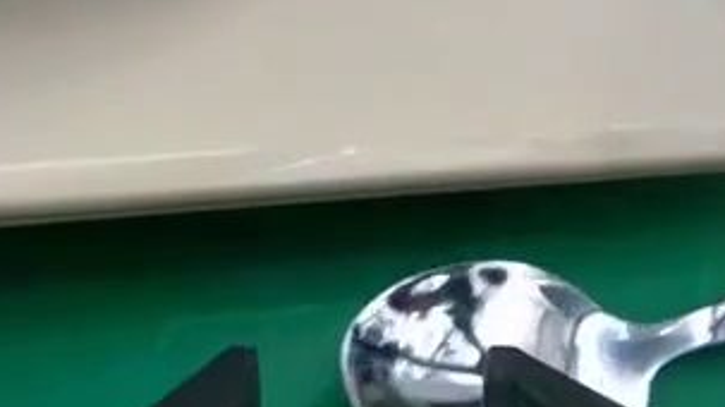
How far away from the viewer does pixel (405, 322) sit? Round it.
0.13 m

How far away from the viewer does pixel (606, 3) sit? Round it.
0.21 m

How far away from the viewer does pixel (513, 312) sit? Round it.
0.13 m

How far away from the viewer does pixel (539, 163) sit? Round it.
0.14 m

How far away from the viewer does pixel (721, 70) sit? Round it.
0.20 m

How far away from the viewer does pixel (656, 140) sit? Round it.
0.15 m

